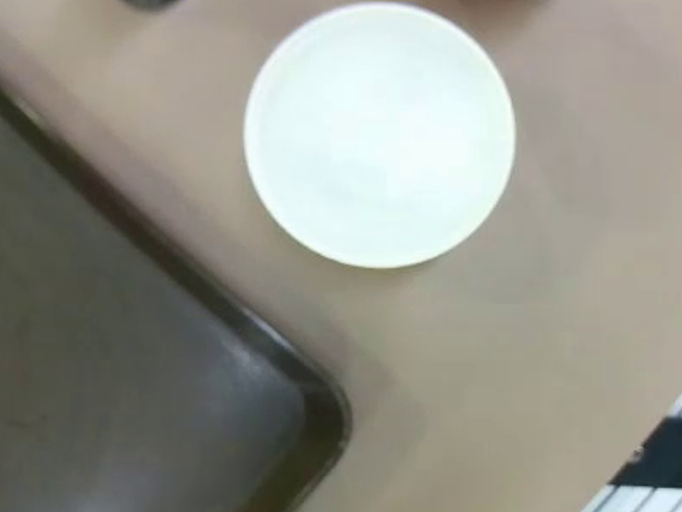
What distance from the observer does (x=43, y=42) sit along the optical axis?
294 mm

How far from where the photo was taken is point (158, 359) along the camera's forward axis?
29.8 cm

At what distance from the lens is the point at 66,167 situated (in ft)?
0.961

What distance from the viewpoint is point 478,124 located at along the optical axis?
11.79 inches

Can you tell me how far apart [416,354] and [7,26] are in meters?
0.284

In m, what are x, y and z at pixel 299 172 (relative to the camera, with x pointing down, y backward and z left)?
(-0.040, -0.296, 0.020)

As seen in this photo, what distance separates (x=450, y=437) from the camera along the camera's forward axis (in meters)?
0.316

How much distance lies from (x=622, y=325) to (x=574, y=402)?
0.173 ft

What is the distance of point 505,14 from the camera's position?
321 millimetres

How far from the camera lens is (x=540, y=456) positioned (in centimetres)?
32.0

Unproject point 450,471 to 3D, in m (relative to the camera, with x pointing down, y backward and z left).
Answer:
(0.115, -0.315, -0.058)

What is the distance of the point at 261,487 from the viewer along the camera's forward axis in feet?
0.997

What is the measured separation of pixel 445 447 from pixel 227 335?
0.128 metres

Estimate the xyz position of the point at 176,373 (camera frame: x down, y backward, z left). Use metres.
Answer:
(0.057, -0.299, 0.083)

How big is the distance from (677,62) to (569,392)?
213 mm

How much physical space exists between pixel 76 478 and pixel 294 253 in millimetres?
164

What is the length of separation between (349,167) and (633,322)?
0.600 feet

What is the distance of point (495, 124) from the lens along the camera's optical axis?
0.298 metres
